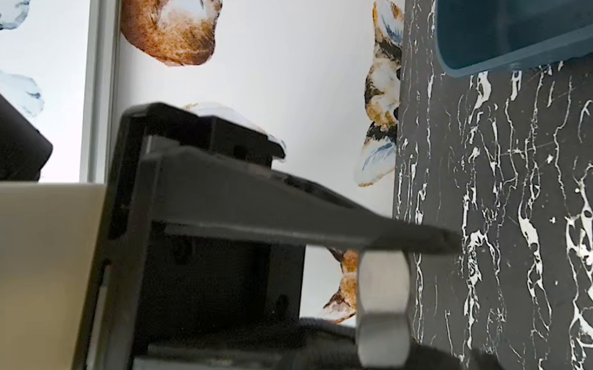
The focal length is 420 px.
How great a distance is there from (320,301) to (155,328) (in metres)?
0.600

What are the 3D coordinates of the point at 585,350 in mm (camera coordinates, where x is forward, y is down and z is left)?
(254, 102, -189)

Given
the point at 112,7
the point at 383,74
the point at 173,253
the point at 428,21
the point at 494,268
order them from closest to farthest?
the point at 173,253, the point at 494,268, the point at 428,21, the point at 112,7, the point at 383,74

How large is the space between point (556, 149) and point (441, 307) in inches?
9.46

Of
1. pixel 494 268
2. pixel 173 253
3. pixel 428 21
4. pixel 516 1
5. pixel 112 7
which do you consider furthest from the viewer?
pixel 112 7

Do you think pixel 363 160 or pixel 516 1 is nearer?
pixel 516 1

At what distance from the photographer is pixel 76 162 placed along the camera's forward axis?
0.656m

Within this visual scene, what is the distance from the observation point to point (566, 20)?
0.852ft

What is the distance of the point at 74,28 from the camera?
63.7 centimetres

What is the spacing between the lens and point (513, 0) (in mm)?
323

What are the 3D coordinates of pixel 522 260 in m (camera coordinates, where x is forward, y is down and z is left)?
(0.318, 0.058, -0.183)

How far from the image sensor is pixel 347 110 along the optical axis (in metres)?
0.687

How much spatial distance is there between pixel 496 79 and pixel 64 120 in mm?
570

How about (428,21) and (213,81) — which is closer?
(428,21)

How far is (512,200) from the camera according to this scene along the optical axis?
332 mm

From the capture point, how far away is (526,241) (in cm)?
31.3

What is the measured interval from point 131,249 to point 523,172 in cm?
29.4

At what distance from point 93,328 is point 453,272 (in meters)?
0.375

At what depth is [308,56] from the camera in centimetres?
67.2

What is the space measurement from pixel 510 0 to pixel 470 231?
20.9 cm

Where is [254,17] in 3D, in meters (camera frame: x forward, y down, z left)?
(0.659, -0.243, 0.061)

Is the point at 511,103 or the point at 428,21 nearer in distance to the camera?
the point at 511,103

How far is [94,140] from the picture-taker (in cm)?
64.7
